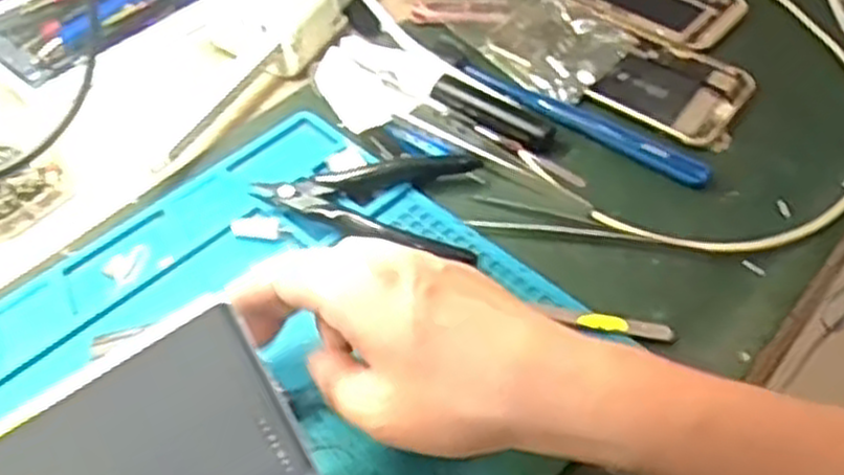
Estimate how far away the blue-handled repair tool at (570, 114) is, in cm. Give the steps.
Edge pixels: (436, 51), (710, 180)
Actual size parallel to the image plane ≈ 18.0 cm
Size in the image = √((710 − 436)² + (180 − 51)²) = 303 px
Focal length ≈ 840 px
Distance = focal length × actual size / size in the image = 840 × 18.0 / 303 = 49.9 cm
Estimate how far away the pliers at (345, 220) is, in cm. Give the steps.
Edge pixels: (251, 185), (476, 264)
Actual size parallel to the image plane ≈ 12.9 cm
Size in the image = √((476 − 251)² + (264 − 185)²) = 238 px
Distance = focal length × actual size / size in the image = 840 × 12.9 / 238 = 45.5 cm
